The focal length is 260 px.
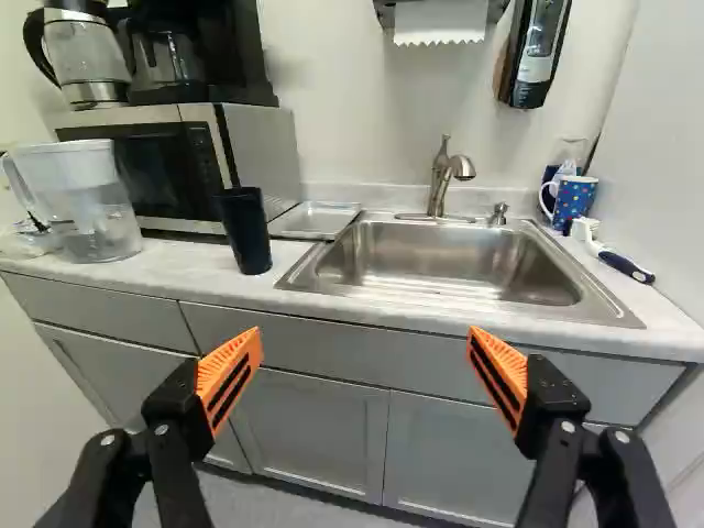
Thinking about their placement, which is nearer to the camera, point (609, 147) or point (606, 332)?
point (606, 332)

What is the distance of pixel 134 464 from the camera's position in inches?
4.02

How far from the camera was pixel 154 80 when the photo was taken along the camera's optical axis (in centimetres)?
62.1

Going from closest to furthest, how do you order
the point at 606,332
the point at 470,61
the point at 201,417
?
the point at 201,417, the point at 606,332, the point at 470,61

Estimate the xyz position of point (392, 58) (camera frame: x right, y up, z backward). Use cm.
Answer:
(9.0, 64.8, -76.9)

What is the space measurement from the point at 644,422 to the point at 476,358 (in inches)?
22.24

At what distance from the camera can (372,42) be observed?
2.488ft

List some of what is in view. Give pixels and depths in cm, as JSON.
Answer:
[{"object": "microwave", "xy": [166, 160], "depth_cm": 60.7}, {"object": "black cup", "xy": [244, 230], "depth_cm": 50.6}, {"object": "shallow tray", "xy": [316, 223], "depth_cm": 82.8}, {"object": "faucet", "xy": [439, 182], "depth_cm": 78.7}, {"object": "brush", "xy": [624, 265], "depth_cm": 52.9}, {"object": "dotted mug", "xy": [574, 198], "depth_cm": 69.1}]

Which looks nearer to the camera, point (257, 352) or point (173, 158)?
point (257, 352)

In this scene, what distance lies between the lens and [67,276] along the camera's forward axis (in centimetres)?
58.1

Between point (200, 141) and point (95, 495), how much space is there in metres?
0.662

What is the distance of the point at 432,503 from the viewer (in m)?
0.747

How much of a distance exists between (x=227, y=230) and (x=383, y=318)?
13.71 inches

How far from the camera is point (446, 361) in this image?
466 millimetres

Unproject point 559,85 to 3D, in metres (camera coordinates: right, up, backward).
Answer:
(0.551, 0.533, -0.710)

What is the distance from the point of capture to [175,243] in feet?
2.311

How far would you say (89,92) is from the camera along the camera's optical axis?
60.7 centimetres

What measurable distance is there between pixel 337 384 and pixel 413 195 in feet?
2.217
